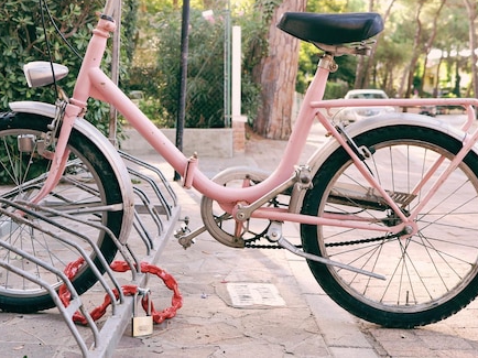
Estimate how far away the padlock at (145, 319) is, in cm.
267.6
